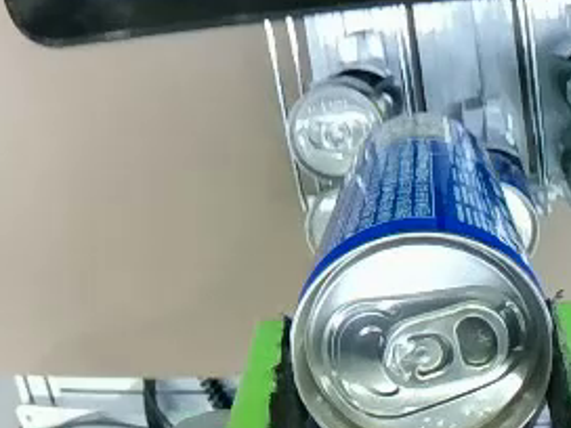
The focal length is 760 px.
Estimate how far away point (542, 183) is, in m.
0.503
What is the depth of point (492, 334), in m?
0.129
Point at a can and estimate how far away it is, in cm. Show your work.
Pixel: (423, 319)
Edge pixels: (303, 290), (540, 290)
Size in the image = 540 - 303 = 237 px
Physical size ≈ 4.2 cm
Distance = focal length × physical size / size in the image = 760 × 4.2 / 237 = 13.5 cm
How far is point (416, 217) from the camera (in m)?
0.140
